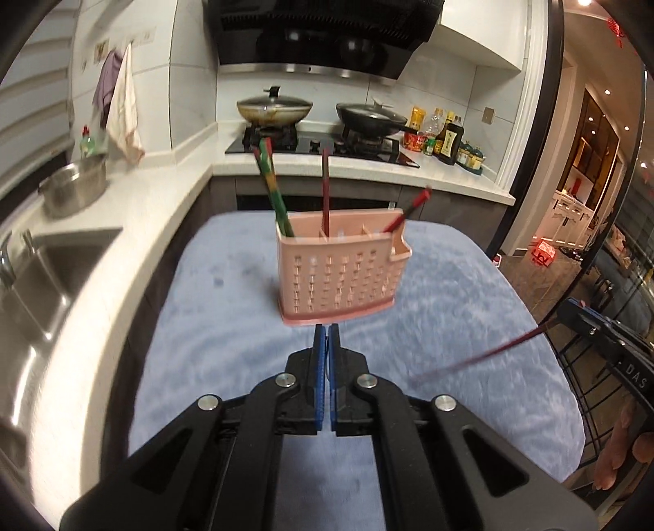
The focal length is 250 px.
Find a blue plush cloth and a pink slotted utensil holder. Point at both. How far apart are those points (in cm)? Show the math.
Blue plush cloth: at (221, 336), depth ≈ 32.5 cm
Pink slotted utensil holder: at (346, 275), depth ≈ 32.3 cm
Difference in the image plane ≈ 19.6 cm
Depth difference = 32.5 - 32.3 = 0.2 cm
Straight-line distance = √(difference in the image plane² + depth difference²) = √(19.6² + 0.2²) = 19.6 cm
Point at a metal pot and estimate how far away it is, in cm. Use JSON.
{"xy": [273, 109], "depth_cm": 79.4}
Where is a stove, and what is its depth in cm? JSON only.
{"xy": [303, 146], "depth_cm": 92.2}
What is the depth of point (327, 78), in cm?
103.5
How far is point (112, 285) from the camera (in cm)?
29.4
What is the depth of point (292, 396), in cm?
7.5
